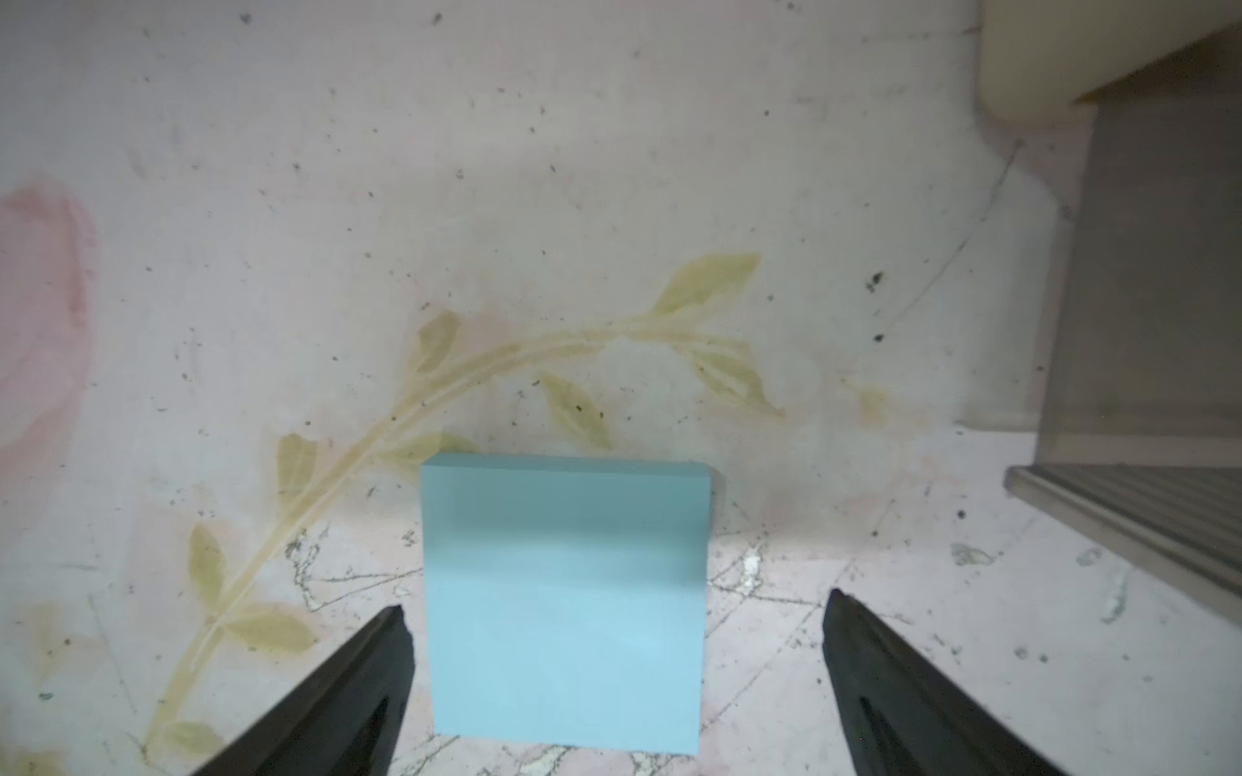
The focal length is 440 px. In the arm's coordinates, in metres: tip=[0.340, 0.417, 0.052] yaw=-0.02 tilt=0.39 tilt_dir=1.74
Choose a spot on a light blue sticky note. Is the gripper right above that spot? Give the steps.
Light blue sticky note: at (563, 545)
Going straight down, the gripper lands at: (622, 578)
Offset right in the image ≈ -0.015 m
Offset up in the image ≈ 0.008 m
Image right, in the arm's axes = (cos(yaw), sin(yaw)) = (cos(-0.02), sin(-0.02)) = (1.000, -0.020)
Image up, in the arm's axes = (-sin(yaw), cos(yaw)) = (0.020, 1.000)
Move = offset right × image right + offset up × image up = -0.015 × (1.000, -0.020) + 0.008 × (0.020, 1.000) = (-0.015, 0.008) m
New position = tip + move = (0.340, 0.417) + (-0.015, 0.008) = (0.325, 0.425) m
Distance to move = √((-0.015)² + 0.008²) = 0.017 m
Lined up (within 0.02 m)? 0.017 < 0.02, so yes
